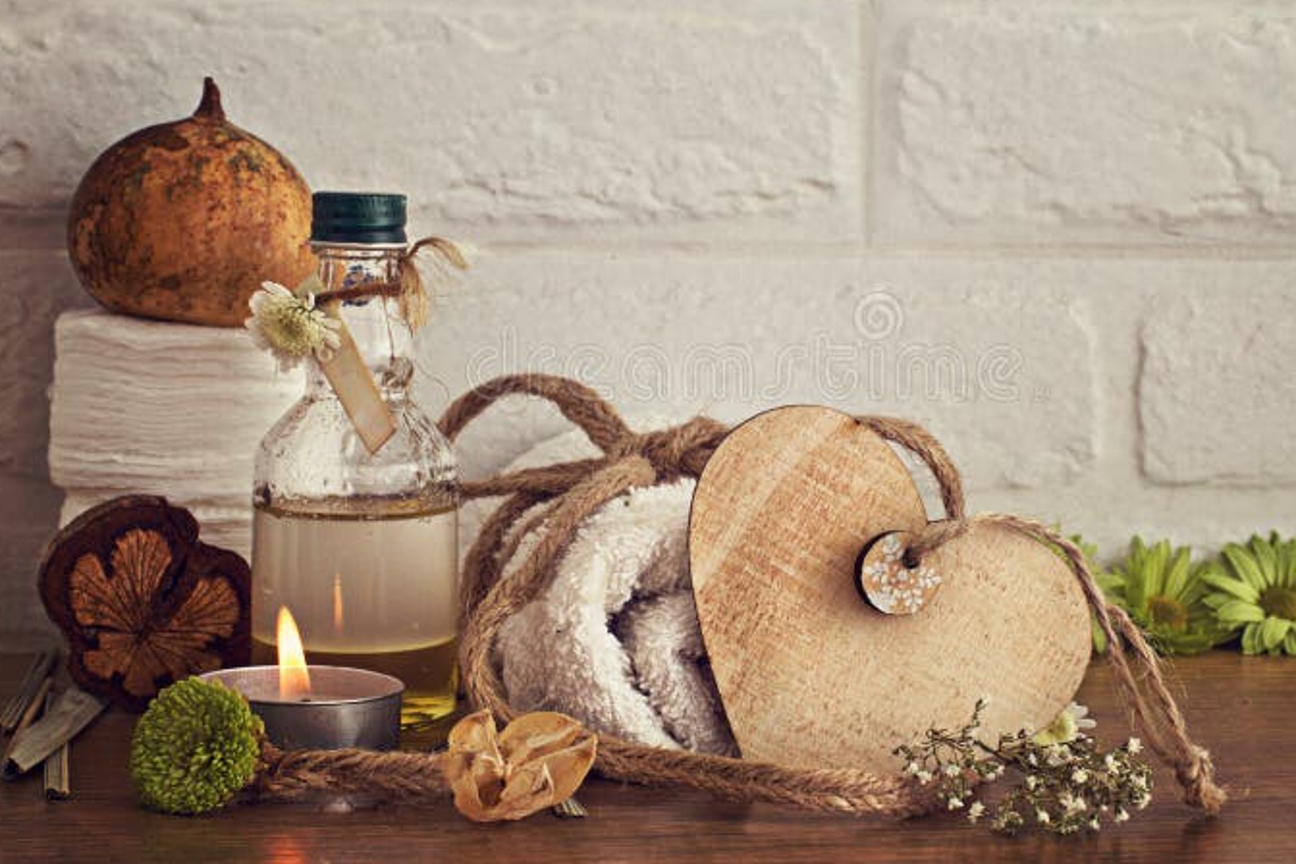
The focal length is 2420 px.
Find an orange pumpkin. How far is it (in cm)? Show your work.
Location: (189, 220)
Edges: (68, 245), (311, 195)
Size in the image = sqrt((311 - 68)**2 + (245 - 195)**2) = 248 px
Real size ~ 5.3 cm
Depth = focal length * real size / size in the image = 2420 * 5.3 / 248 = 51.7 cm
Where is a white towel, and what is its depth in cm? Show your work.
Location: (616, 621)
Edges: (573, 432), (647, 741)
Size in the image = sqrt((647 - 573)**2 + (741 - 432)**2) = 318 px
Real size ~ 6.1 cm
Depth = focal length * real size / size in the image = 2420 * 6.1 / 318 = 46.4 cm
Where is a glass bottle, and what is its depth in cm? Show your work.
Location: (355, 496)
Edges: (348, 195), (402, 724)
Size in the image = sqrt((402 - 348)**2 + (724 - 195)**2) = 532 px
Real size ~ 10.4 cm
Depth = focal length * real size / size in the image = 2420 * 10.4 / 532 = 47.3 cm
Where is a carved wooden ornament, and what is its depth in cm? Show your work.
Location: (824, 616)
Edges: (693, 508), (1059, 708)
Size in the image = sqrt((1059 - 693)**2 + (708 - 508)**2) = 417 px
Real size ~ 7.9 cm
Depth = focal length * real size / size in the image = 2420 * 7.9 / 417 = 45.8 cm
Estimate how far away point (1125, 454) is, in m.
0.604
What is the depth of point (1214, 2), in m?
0.601
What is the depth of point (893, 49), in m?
0.588
